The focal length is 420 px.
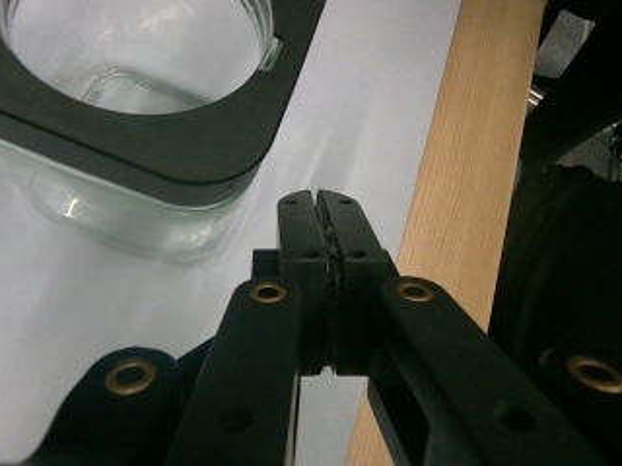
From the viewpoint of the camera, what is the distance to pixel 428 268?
0.644 ft

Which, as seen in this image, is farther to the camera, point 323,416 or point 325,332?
point 323,416

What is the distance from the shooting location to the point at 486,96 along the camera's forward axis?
24.3cm

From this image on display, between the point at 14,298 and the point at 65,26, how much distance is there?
0.114m

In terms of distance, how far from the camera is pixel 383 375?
67mm

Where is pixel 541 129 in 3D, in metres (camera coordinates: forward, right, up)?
(0.396, 0.209, 0.095)

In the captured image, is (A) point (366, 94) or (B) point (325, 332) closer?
(B) point (325, 332)

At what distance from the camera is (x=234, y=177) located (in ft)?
0.268

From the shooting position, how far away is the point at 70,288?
140mm

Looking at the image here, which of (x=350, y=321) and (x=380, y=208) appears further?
(x=380, y=208)

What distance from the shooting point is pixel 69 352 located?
5.30 inches

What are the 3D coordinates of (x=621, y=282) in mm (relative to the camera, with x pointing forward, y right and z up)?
(231, 162, -26)

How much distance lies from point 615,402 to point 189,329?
0.129m

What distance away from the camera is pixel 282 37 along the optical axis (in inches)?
3.75

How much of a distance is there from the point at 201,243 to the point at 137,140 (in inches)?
3.42

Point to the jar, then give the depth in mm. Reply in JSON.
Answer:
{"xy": [135, 117], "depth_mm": 79}

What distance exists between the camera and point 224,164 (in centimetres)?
8.1
